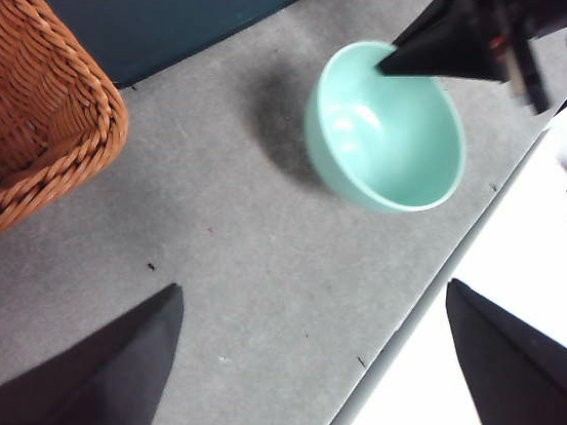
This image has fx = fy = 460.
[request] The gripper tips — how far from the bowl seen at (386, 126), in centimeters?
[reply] That's about 26.4cm.
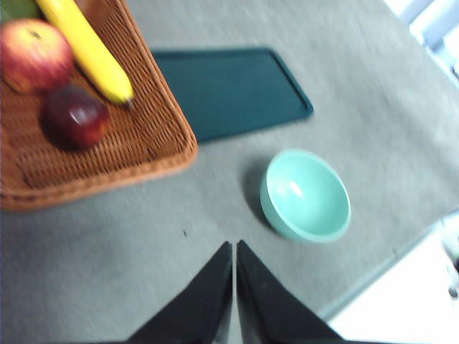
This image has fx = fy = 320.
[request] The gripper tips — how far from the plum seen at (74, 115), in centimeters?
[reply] That's about 24.8cm.
